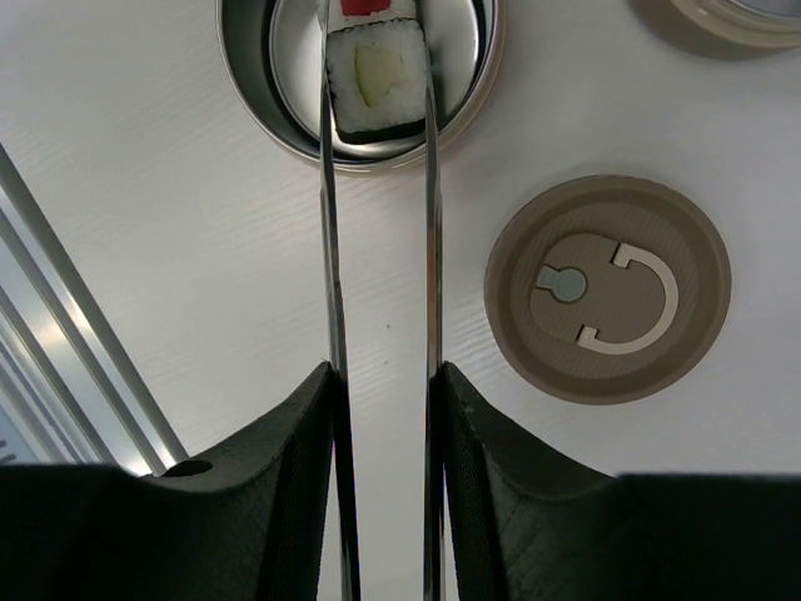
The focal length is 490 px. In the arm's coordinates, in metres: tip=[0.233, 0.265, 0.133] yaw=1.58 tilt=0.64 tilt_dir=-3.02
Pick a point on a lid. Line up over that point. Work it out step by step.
Lid: at (607, 287)
Going straight down, the gripper lands at: (410, 289)
Error right in the image ~ 0.097 m
Error up in the image ~ 0.007 m
Image right, in the arm's axes = (cos(yaw), sin(yaw)) = (cos(1.58), sin(1.58)) = (-0.009, 1.000)
Image up, in the arm's axes = (-sin(yaw), cos(yaw)) = (-1.000, -0.009)
Move = error right * image right + error up * image up = 0.097 * (-0.009, 1.000) + 0.007 * (-1.000, -0.009) = (-0.008, 0.097) m
New position = tip + move = (0.233, 0.265) + (-0.008, 0.097) = (0.225, 0.362) m
Length of the move = sqrt((-0.008)**2 + 0.097**2) = 0.097 m
Lined up before moving (within 0.02 m)? 0.097 >= 0.02, so no
